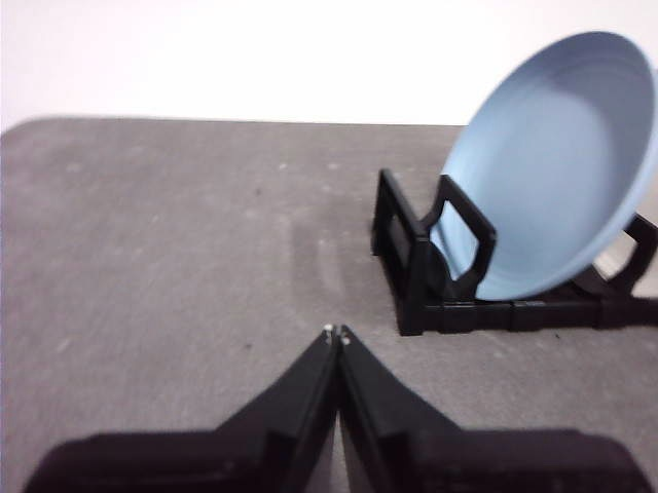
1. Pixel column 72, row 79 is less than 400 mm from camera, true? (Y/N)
N
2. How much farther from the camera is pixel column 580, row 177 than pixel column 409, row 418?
Approximately 233 mm
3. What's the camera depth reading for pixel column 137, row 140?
Approximately 623 mm
